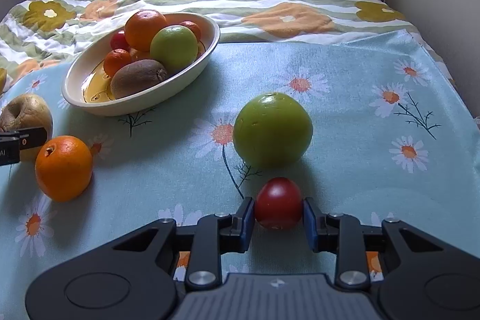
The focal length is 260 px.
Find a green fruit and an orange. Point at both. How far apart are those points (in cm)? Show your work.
Green fruit: pixel (273, 128), depth ≈ 16.5 cm
Orange: pixel (65, 159), depth ≈ 14.7 cm
Offset across the image ≈ 16.1 cm
Depth offset = 16.5 − 14.7 = 1.8 cm
Total distance = √(offset across the image² + depth offset²) = √(16.1² + 1.8²) = 16.2 cm
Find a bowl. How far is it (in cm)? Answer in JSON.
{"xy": [92, 57], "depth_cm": 26.8}
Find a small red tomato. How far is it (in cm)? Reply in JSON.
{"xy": [277, 208], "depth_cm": 13.2}
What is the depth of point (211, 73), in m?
0.269
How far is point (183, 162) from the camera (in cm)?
19.6
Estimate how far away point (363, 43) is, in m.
0.349
